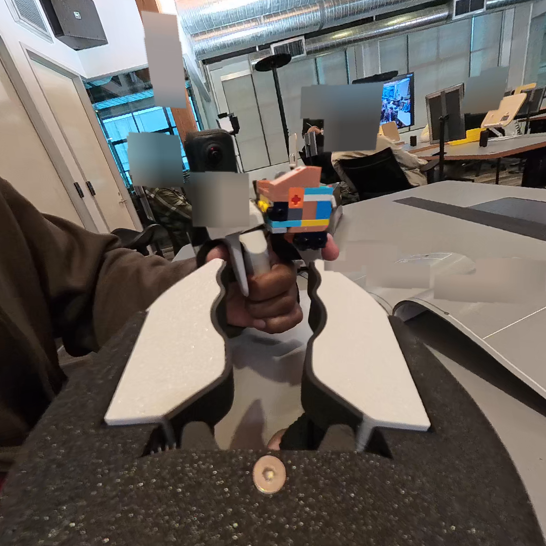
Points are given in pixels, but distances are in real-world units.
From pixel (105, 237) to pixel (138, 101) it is 231 inches.
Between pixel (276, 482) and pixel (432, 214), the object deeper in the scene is pixel (432, 214).
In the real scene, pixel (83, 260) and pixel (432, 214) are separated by 23 inches, point to point.
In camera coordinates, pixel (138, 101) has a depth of 195 inches.
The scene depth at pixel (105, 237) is 15 inches.
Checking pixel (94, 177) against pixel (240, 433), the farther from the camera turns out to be pixel (94, 177).
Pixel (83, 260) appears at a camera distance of 14 inches.
